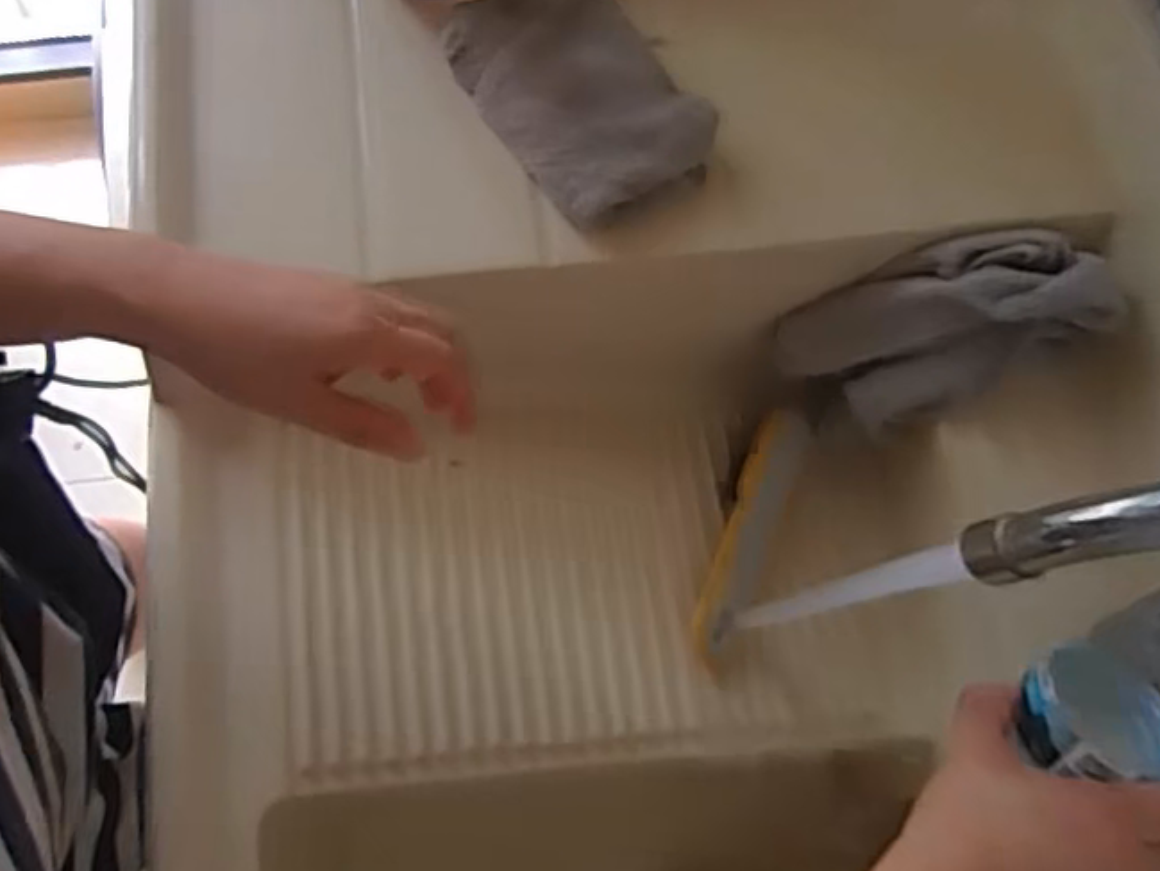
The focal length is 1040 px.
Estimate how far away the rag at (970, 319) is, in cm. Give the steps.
Edge pixels: (783, 404), (1101, 252)
Physical span ≈ 20.0 cm
Span in pixels = sqrt((1101 - 783)^2 + (404 - 252)^2) = 352 px
Depth = focal length * physical span / span in pixels = 1040 * 20.0 / 352 = 59.1 cm
